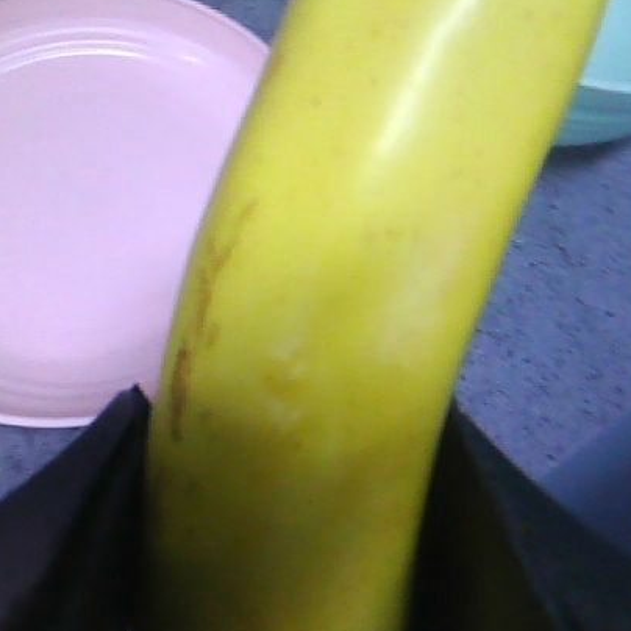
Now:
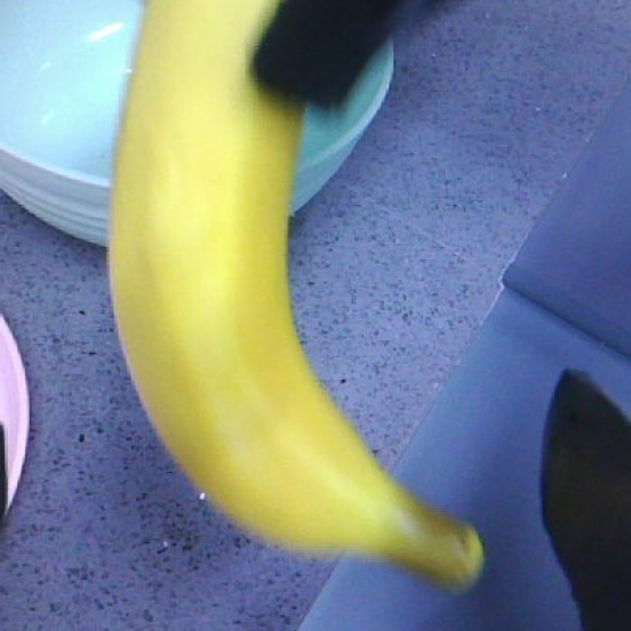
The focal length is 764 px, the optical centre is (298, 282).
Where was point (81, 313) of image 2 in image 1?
hidden
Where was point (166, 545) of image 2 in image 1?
hidden
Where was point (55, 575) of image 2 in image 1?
hidden
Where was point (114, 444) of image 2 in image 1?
hidden
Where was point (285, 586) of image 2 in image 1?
hidden
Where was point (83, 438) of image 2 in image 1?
hidden
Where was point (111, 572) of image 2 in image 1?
hidden
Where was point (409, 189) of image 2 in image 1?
out of view
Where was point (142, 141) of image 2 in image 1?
moved
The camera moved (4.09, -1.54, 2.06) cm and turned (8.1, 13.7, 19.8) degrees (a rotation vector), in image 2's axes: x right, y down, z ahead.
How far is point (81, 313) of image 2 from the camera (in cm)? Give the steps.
Match in image 1: hidden, so can't triangulate
Estimated depth ≈ 34.1 cm
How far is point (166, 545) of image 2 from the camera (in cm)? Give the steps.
Match in image 1: hidden, so can't triangulate
Estimated depth ≈ 29.2 cm
